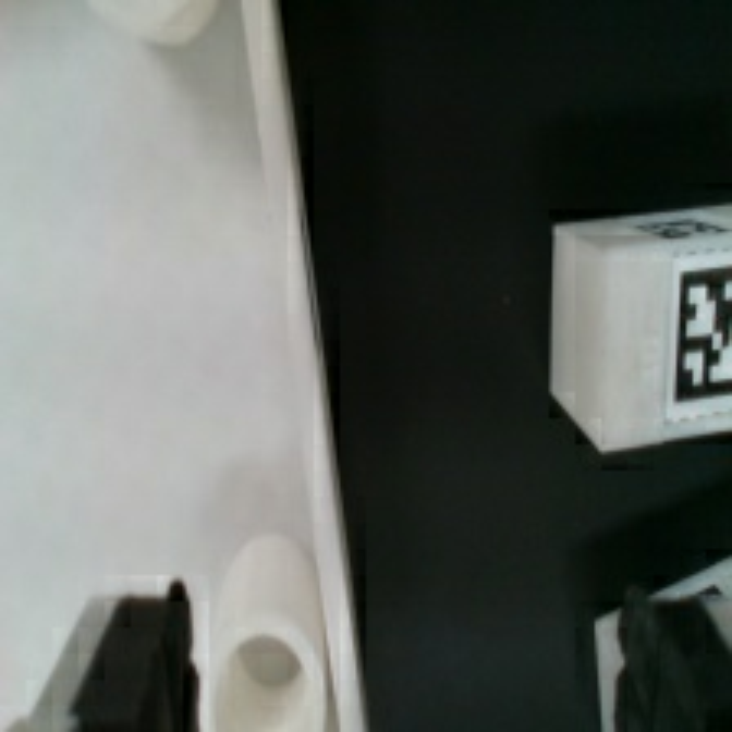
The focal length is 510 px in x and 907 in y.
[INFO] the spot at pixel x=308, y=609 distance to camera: 14.9 cm
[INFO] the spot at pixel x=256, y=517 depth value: 16.0 cm
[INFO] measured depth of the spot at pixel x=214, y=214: 14.6 cm
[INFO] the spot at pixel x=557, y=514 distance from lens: 17.2 cm
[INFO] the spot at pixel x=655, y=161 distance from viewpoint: 15.8 cm
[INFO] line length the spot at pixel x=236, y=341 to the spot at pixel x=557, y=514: 10.8 cm
